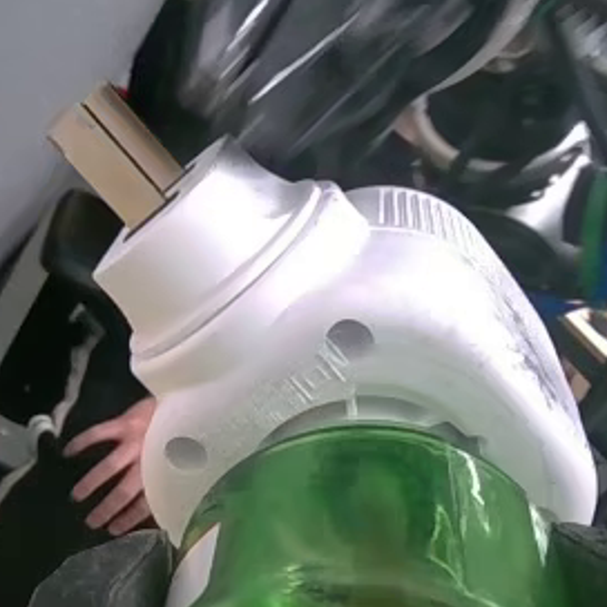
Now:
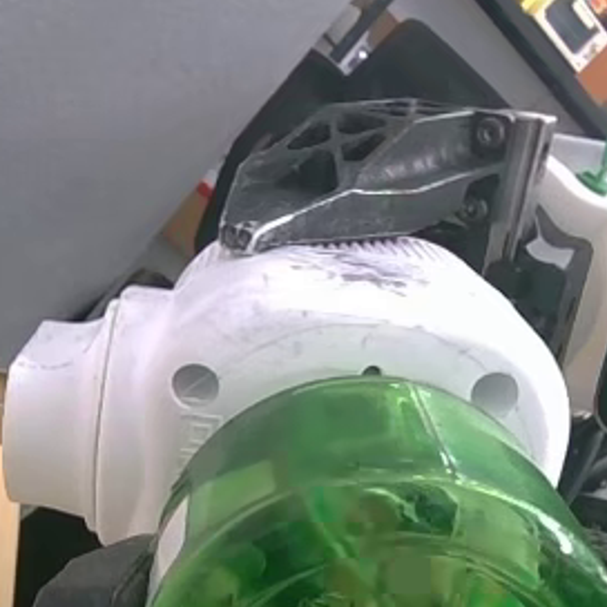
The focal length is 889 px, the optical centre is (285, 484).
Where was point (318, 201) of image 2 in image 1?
moved
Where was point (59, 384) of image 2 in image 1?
moved
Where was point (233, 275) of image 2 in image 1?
moved
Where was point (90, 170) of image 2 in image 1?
out of view
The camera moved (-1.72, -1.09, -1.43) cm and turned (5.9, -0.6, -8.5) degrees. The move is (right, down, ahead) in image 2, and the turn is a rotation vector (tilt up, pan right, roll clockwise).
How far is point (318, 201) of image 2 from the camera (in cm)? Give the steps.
In image 1: it moved, so can't triangulate
Estimated depth ~ 12.4 cm
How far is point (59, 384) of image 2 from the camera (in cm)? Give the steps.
In image 1: it moved, so can't triangulate
Estimated depth ~ 11.9 cm
